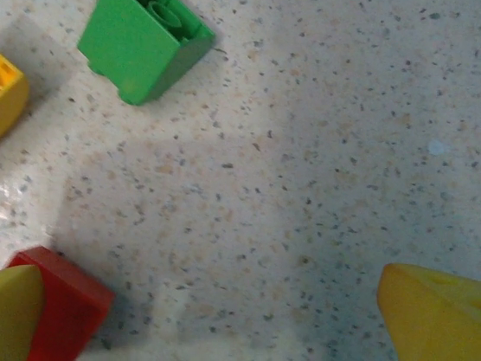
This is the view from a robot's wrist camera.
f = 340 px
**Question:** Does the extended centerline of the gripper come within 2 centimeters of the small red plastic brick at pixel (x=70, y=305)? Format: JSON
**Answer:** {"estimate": false}

